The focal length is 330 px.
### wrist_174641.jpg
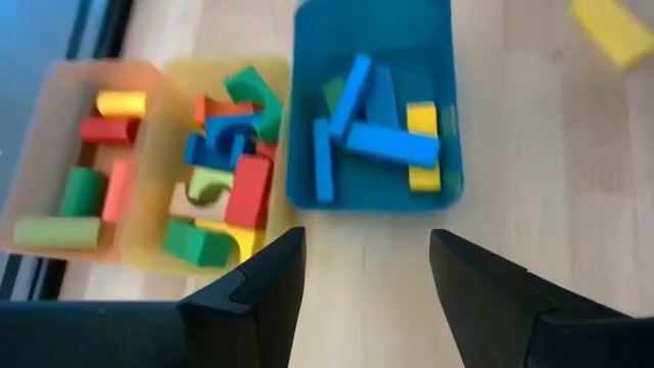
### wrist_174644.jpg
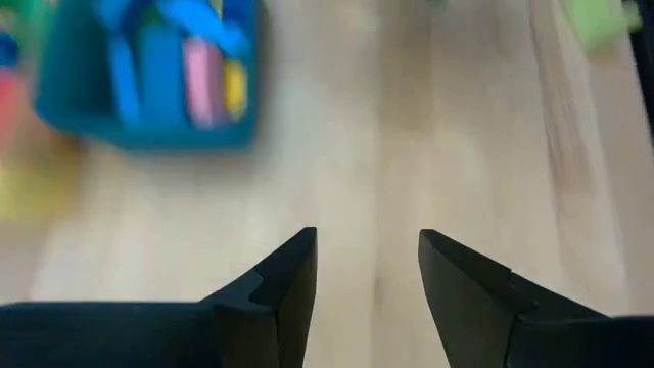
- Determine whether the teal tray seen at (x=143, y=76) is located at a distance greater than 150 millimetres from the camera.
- Yep
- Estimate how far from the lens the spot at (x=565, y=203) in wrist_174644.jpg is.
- 259 millimetres
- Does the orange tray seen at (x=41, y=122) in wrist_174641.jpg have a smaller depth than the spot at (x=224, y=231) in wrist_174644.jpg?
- Nope
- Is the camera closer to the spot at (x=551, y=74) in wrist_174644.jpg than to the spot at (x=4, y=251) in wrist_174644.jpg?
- Nope
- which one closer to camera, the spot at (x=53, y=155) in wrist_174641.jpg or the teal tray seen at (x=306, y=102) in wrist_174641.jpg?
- The teal tray seen at (x=306, y=102) in wrist_174641.jpg
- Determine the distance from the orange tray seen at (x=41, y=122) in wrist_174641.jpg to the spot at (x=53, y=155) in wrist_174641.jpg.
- 34 millimetres
